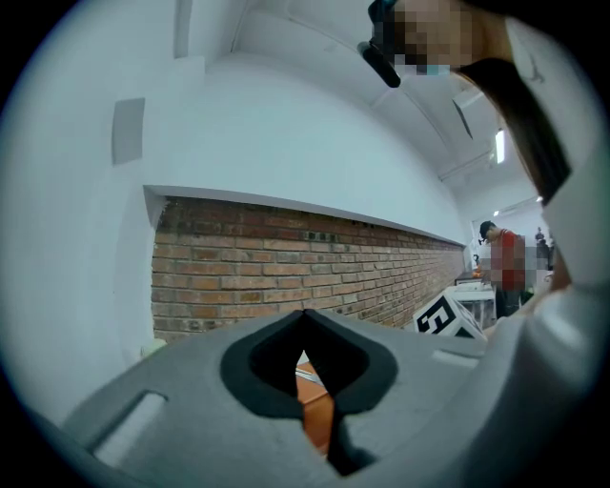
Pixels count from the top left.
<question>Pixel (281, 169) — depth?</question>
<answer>59.0 centimeters</answer>
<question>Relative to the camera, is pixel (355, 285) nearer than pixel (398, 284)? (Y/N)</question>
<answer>Y</answer>
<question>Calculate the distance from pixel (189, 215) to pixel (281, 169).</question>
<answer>45.5 centimeters</answer>
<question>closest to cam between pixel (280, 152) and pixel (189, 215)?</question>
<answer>pixel (189, 215)</answer>
